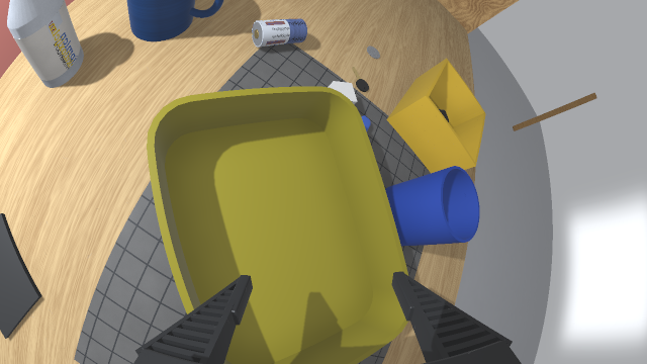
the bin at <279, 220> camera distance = 0.228 metres
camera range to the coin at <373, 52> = 0.359 metres
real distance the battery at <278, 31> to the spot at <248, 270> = 0.255 metres
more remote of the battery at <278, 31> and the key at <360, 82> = The key
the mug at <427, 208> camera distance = 0.217 metres
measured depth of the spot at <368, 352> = 0.176 metres
